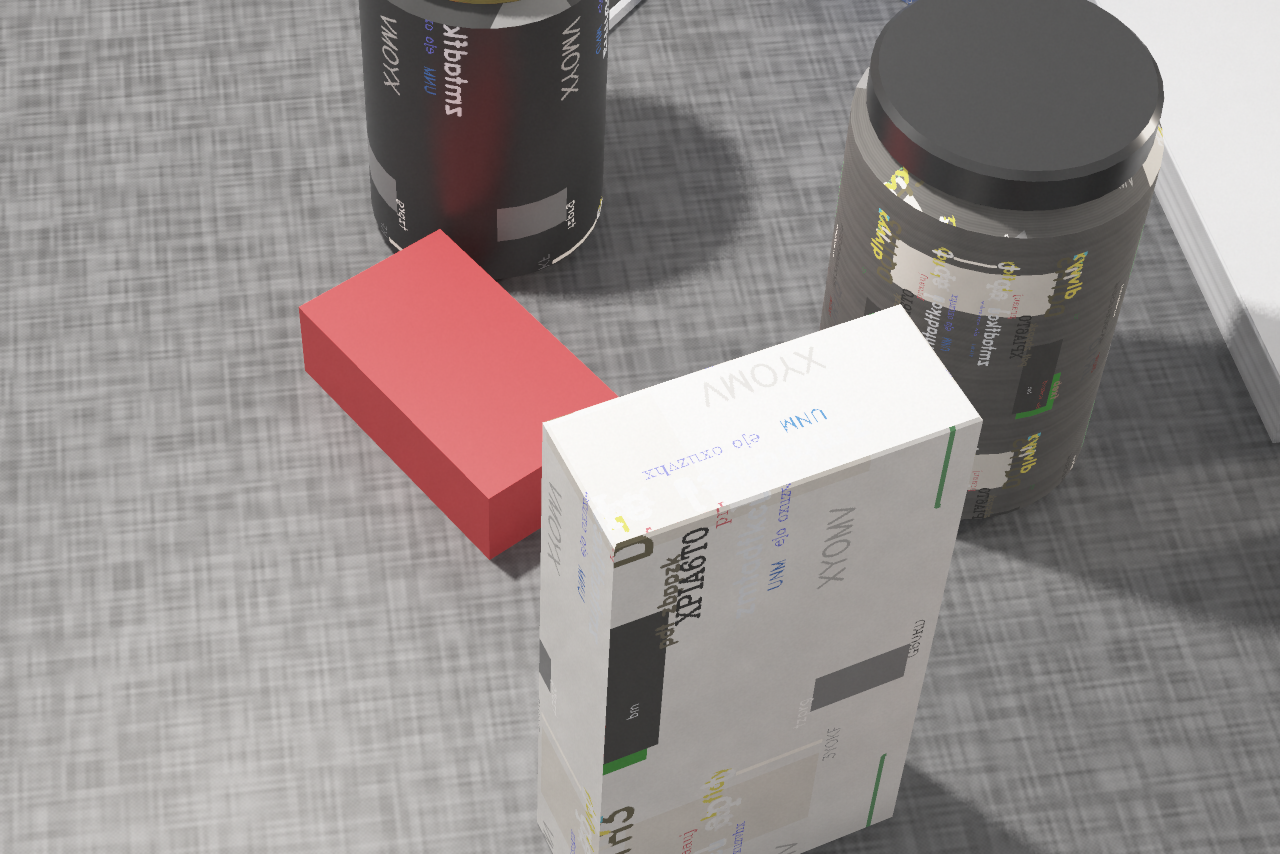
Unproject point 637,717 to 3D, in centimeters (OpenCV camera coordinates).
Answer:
(-0.1, 7.0, 59.5)

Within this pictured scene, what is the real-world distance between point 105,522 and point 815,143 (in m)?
0.287

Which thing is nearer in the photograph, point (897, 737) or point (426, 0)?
point (897, 737)

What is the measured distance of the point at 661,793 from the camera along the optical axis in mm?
629

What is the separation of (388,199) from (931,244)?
21.2 centimetres

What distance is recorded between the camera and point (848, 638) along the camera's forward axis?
2.009ft

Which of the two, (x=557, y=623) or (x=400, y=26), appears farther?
(x=400, y=26)

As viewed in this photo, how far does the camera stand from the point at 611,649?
567 mm

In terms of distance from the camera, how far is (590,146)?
0.801 metres

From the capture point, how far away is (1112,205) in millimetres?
672

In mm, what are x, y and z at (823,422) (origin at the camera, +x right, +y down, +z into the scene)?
(42, -1, 561)

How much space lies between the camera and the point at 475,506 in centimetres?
74.1

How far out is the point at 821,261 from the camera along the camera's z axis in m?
0.839

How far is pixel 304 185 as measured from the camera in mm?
852

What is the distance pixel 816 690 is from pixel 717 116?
0.313 m

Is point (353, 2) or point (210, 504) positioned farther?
point (353, 2)

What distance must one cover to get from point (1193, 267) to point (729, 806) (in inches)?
11.58
